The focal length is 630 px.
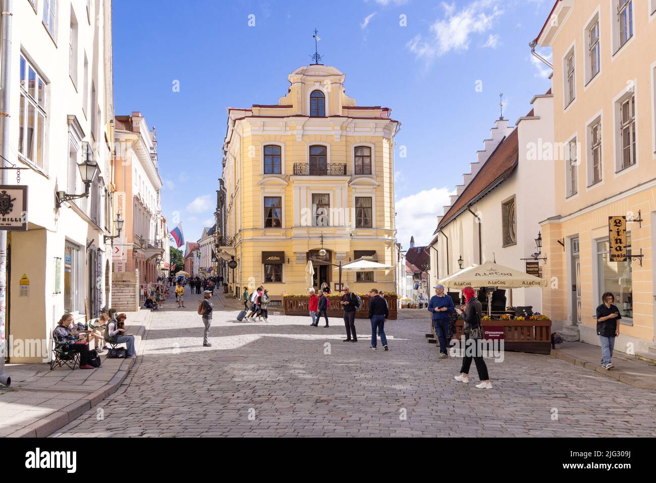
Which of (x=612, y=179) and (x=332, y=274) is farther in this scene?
(x=332, y=274)

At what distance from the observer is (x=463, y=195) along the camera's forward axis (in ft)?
131

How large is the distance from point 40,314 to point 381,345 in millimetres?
8955

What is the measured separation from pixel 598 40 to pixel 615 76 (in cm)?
196

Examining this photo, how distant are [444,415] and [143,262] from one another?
137 feet

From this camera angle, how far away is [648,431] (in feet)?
24.0

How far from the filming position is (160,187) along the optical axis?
227 feet

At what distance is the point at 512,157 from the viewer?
2448cm

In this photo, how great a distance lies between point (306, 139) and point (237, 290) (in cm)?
1176

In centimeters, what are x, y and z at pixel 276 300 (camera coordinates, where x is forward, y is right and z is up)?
(3766, -307, -351)

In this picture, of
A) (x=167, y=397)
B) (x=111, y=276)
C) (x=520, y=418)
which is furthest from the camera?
(x=111, y=276)

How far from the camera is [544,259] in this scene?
19641 mm

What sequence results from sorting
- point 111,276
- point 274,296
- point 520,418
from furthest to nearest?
point 274,296 > point 111,276 > point 520,418

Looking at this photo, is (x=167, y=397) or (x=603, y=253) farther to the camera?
(x=603, y=253)

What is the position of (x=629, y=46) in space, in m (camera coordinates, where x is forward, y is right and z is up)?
(14.24, 6.84, 4.43)

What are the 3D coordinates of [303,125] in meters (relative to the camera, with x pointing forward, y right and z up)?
(39.28, -1.53, 7.26)

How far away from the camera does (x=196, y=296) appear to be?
5366 centimetres

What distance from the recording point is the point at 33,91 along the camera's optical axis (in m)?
12.3

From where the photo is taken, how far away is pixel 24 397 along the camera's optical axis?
9.22 m

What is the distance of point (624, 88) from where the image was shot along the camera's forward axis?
14.4 metres

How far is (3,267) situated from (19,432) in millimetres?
3813

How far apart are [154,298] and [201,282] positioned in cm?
2620

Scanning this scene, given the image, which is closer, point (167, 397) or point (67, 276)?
point (167, 397)
